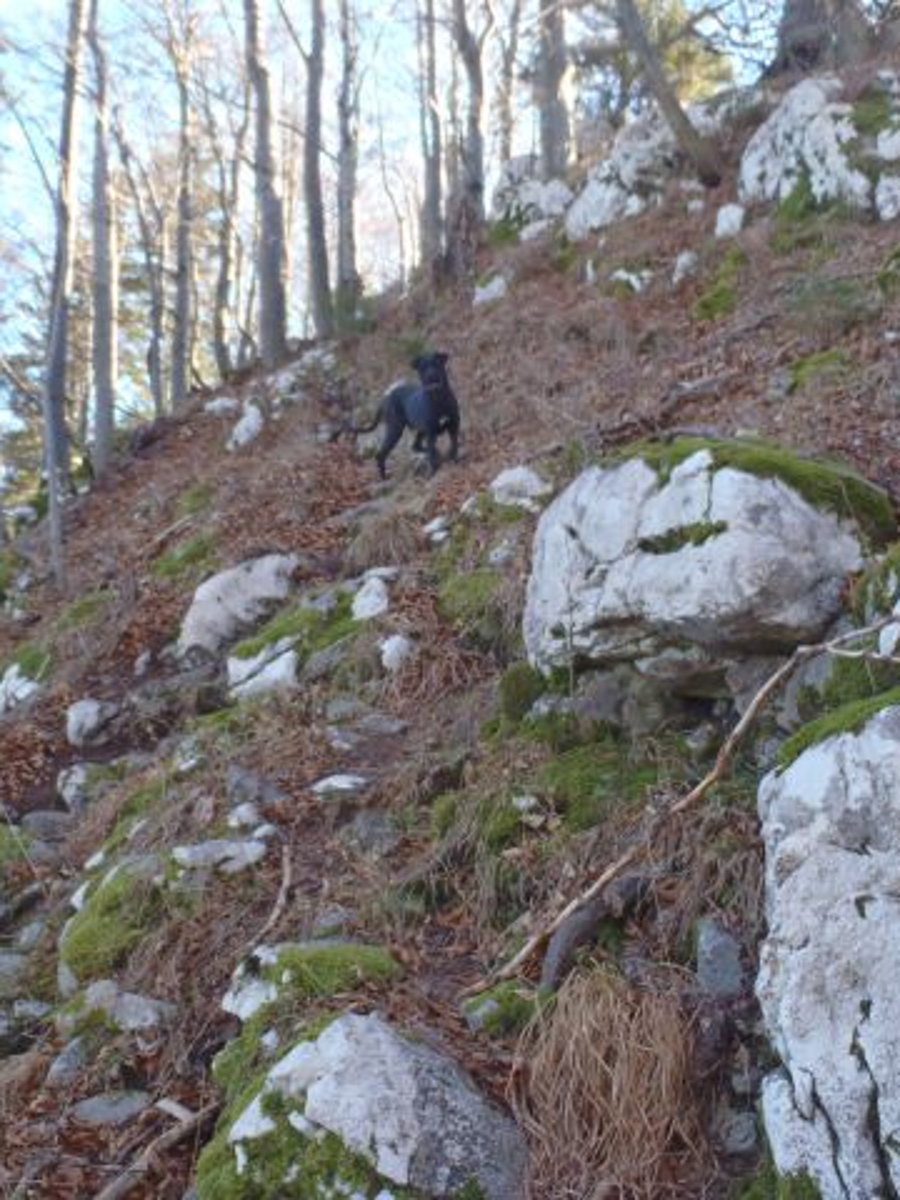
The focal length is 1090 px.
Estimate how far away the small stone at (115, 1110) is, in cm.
394.1
